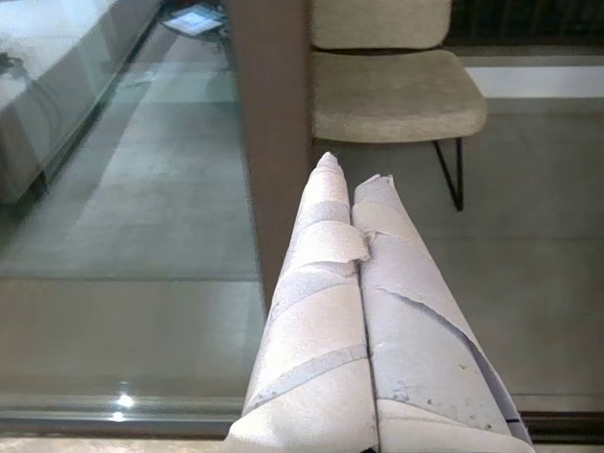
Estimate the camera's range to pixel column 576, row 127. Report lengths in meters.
2.142 m from the camera.
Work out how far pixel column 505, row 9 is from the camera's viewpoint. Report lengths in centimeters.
Estimated at 214.0 cm.
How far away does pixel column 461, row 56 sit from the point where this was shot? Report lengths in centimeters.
I'd say 214.7 cm.
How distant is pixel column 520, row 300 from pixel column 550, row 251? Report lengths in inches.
roughly 10.1 in
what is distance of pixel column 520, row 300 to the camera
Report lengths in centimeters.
Looks like 152.4 cm.
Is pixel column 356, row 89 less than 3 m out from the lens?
yes
